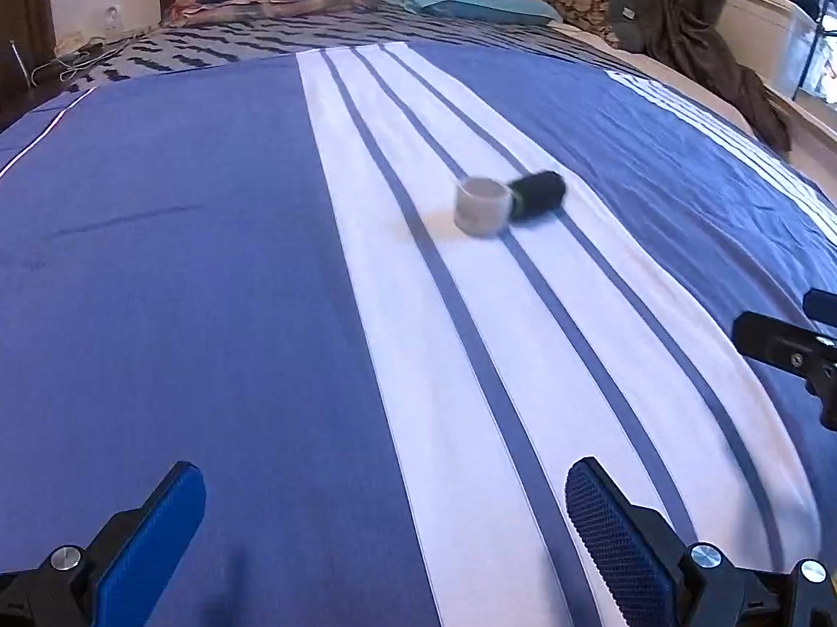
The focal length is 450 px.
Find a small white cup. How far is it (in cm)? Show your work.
Position in the image: (481, 201)
Edge pixels: (455, 204), (511, 211)
Size in the image = √((511 - 455)² + (211 - 204)²) = 56 px
Real size ≈ 3.4 cm
Distance = focal length · real size / size in the image = 450 · 3.4 / 56 = 27.3 cm
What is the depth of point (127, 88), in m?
0.556
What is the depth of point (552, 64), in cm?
69.5
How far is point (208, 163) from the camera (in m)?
0.329
